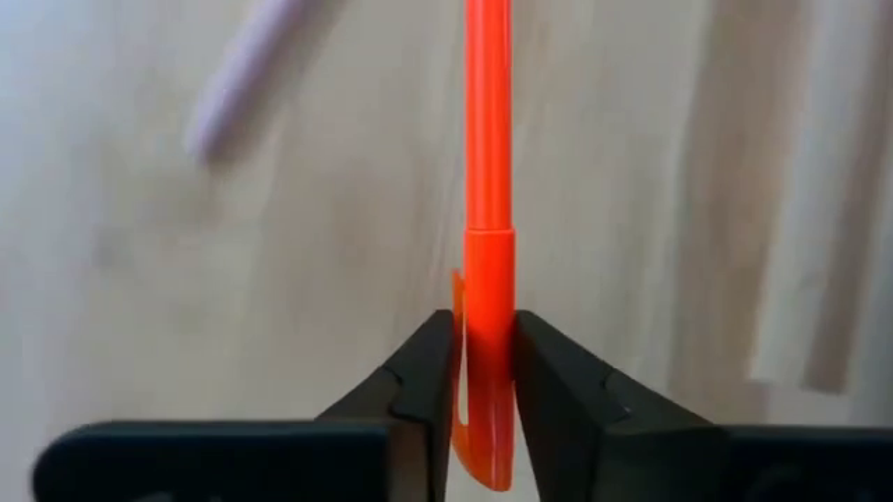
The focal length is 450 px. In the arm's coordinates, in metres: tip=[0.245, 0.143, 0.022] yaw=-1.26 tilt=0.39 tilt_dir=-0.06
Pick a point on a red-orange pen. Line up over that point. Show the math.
Red-orange pen: at (482, 438)
Where the gripper would land: (491, 333)
Offset right in the image ≈ -0.005 m
Offset up in the image ≈ -0.021 m
Image right, in the arm's axes = (cos(yaw), sin(yaw)) = (cos(-1.26), sin(-1.26)) = (0.306, -0.952)
Image up, in the arm's axes = (-sin(yaw), cos(yaw)) = (0.952, 0.306)
Move = offset right × image right + offset up × image up = -0.005 × (0.306, -0.952) + (-0.021) × (0.952, 0.306) = (-0.022, -0.002) m
Goal = tip + move = (0.245, 0.143) + (-0.022, -0.002) = (0.223, 0.141) m
Distance to move = √((-0.022)² + (-0.002)²) = 0.022 m
Lined up before moving (within 0.02 m)? 0.022 ≥ 0.02, so no
